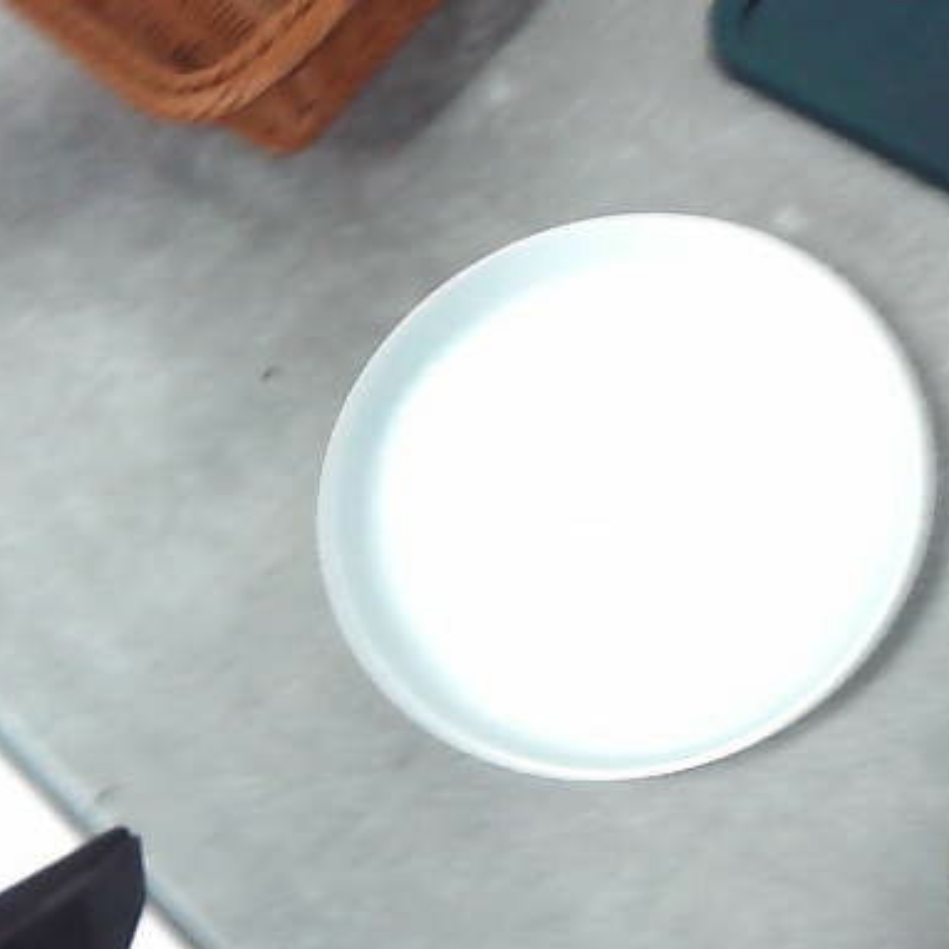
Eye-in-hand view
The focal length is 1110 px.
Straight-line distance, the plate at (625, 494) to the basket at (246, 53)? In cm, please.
19.5

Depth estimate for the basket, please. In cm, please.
37.3

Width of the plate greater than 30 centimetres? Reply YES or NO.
NO

